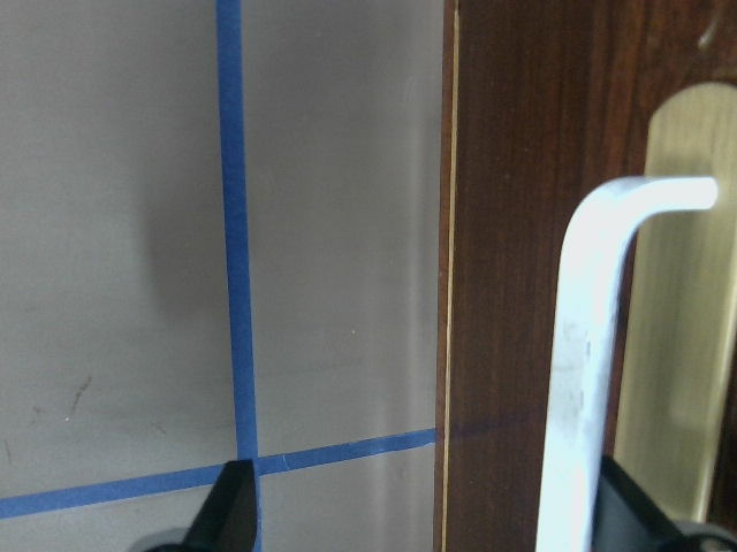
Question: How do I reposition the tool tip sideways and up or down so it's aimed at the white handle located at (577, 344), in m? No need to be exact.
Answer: Right by 0.04 m, up by 0.04 m

